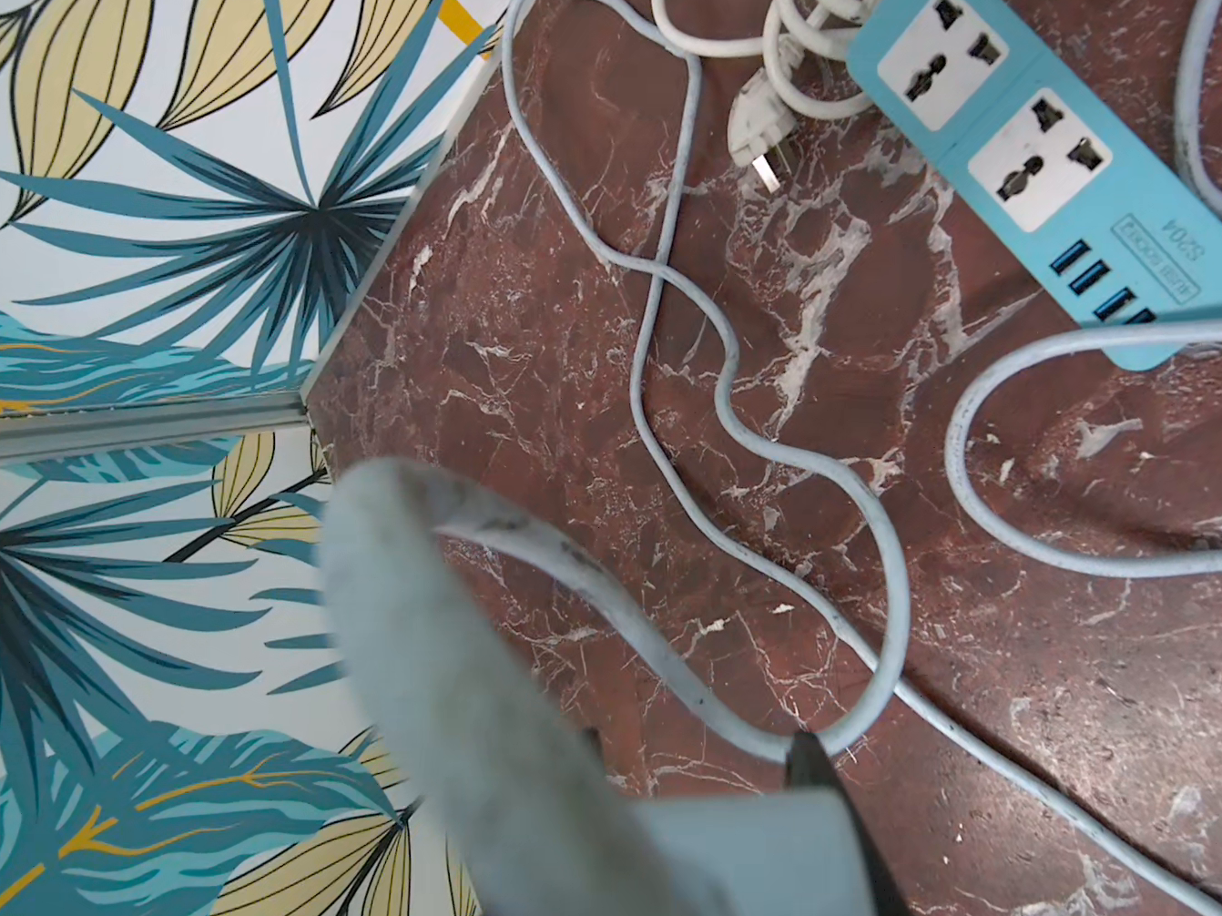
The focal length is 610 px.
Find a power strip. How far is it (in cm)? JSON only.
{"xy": [1121, 243], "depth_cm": 21.4}
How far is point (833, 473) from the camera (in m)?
0.32
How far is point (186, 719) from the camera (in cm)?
57.8
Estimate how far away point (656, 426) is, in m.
0.40
